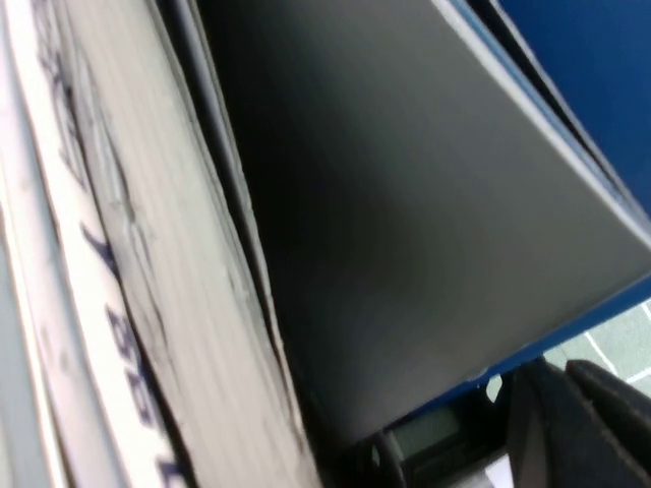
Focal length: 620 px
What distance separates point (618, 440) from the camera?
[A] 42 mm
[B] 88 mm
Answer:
B
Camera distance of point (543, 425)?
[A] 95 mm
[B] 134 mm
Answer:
A
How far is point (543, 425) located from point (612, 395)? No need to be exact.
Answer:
13 mm.
